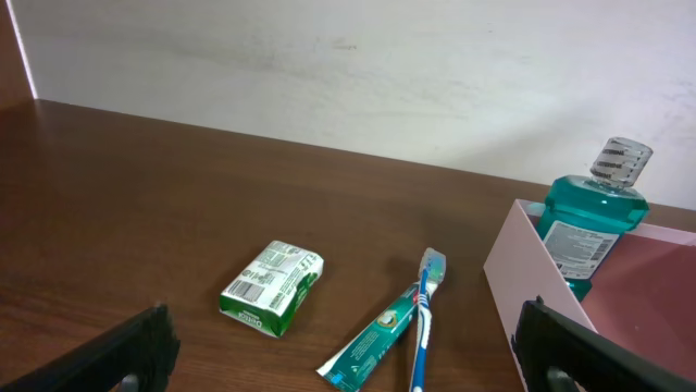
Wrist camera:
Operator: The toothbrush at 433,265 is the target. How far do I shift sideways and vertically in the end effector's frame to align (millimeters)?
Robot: right: 82, down: 137
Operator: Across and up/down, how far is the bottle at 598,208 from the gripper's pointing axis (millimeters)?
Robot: right: 217, down: 70
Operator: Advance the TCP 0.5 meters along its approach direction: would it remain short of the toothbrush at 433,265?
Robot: no
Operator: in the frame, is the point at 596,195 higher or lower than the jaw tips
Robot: higher
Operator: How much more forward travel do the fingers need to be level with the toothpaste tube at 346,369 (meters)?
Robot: 0.104
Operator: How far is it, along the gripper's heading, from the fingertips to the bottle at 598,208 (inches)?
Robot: 7.8
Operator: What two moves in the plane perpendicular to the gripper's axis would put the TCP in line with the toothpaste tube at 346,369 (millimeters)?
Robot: left: 1, down: 154
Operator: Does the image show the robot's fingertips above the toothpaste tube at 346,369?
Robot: yes
